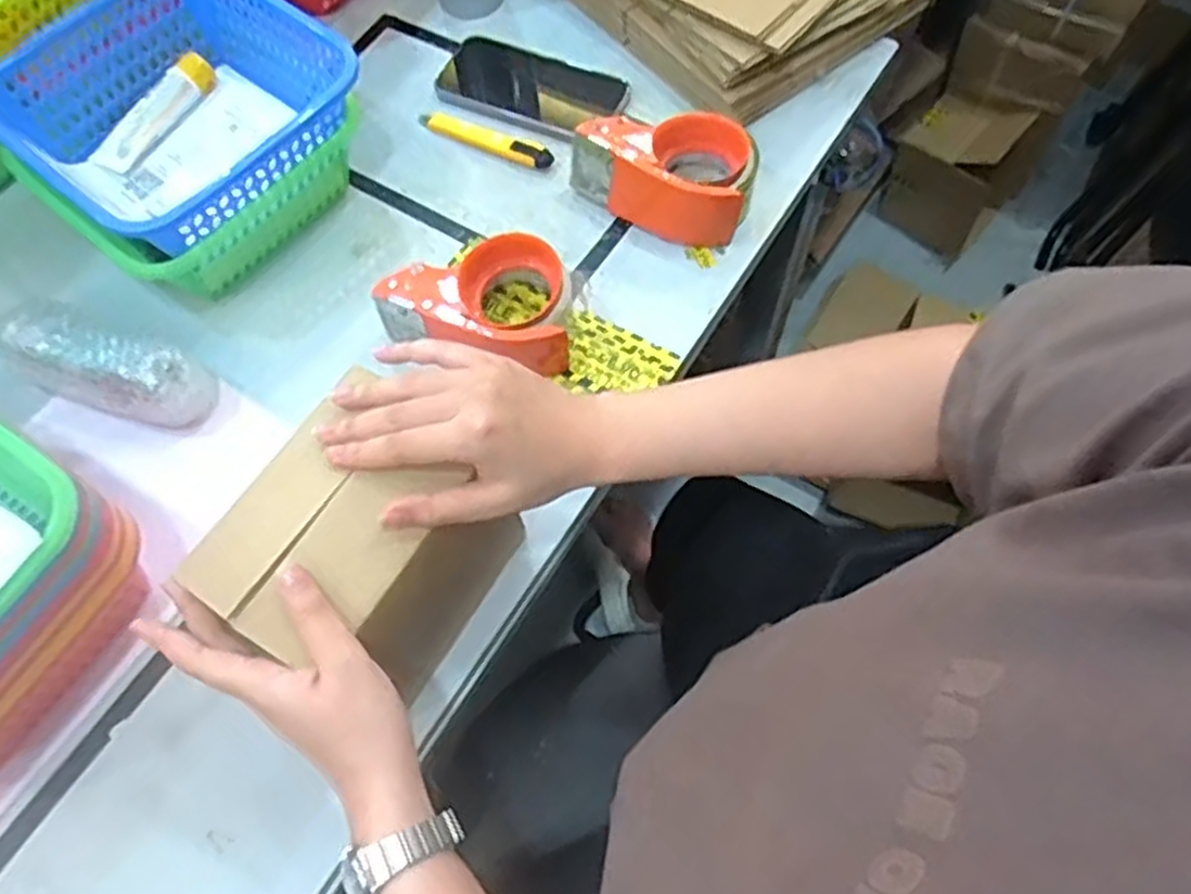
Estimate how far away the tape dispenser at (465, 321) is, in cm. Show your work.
Edges: (371, 290), (567, 335)
True size ≈ 15.3 cm
Apparent size = sqrt((567 - 371)^2 + (335 - 290)^2) = 201 px
Focal length ≈ 820 px
Distance = focal length * true size / apparent size = 820 * 15.3 / 201 = 62.4 cm
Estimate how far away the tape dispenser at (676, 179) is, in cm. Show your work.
Edges: (571, 174), (756, 174)
True size ≈ 15.3 cm
Apparent size = 756 - 571 = 185 px
Distance = focal length * true size / apparent size = 820 * 15.3 / 185 = 67.8 cm
